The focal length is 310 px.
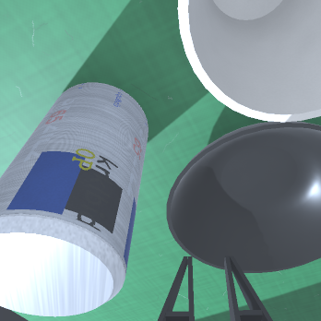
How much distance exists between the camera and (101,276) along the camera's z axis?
12.5 centimetres

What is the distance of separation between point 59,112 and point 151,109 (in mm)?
65

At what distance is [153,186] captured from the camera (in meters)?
0.26

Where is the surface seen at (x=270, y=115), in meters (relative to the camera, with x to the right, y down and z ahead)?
(0.040, -0.016, 0.107)

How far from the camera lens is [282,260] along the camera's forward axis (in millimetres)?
252

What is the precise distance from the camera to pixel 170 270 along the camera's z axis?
1.086ft

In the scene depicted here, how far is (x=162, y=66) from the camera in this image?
0.20 m

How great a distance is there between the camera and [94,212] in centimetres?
12.3

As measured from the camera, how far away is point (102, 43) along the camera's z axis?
0.625 feet

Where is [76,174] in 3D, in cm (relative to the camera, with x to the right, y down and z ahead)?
(-3.5, 0.6, 13.2)

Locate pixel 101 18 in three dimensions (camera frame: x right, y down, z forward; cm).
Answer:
(-3.4, -8.2, 18.2)

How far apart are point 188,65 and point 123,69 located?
4.2 cm

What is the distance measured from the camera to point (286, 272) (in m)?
0.33

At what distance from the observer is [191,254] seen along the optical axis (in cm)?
24.2

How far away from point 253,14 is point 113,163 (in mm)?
115

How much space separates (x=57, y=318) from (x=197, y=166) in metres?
0.31
